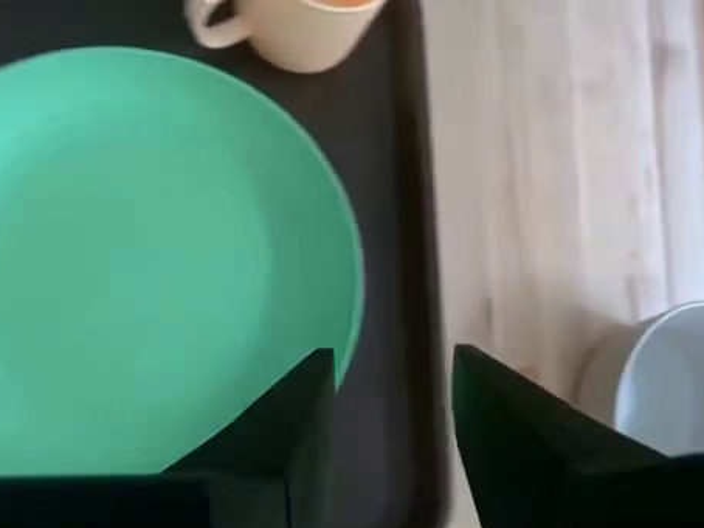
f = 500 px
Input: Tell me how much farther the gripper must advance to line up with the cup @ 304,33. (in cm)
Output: 20.8 cm
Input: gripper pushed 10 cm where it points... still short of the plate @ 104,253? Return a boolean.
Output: true
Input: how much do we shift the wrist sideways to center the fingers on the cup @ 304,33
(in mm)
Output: 32 mm to the left
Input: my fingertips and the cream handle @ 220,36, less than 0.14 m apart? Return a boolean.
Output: false
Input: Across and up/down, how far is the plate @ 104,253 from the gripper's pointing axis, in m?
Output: 0.148 m to the left; 0.031 m down
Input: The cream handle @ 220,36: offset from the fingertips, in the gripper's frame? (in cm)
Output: 8.1 cm to the left; 8.5 cm up; 21.8 cm forward
